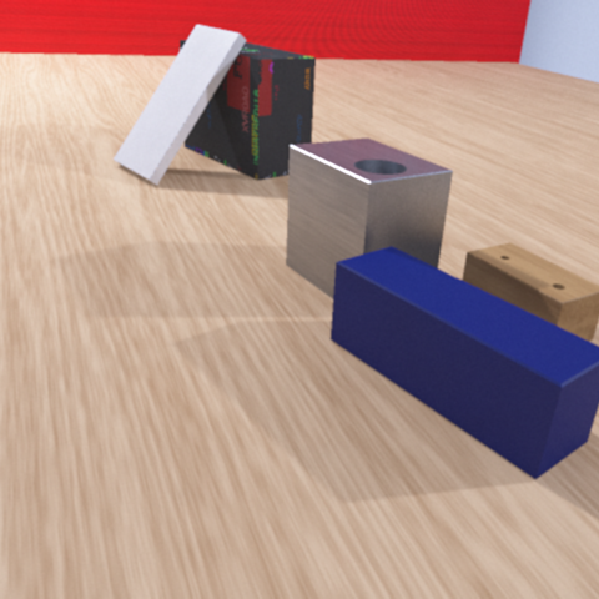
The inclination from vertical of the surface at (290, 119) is 0 degrees.
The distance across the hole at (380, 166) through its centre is 26 mm.
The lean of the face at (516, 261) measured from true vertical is 90 degrees.
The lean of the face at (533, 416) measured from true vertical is 0 degrees.
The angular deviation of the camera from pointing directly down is 62 degrees.
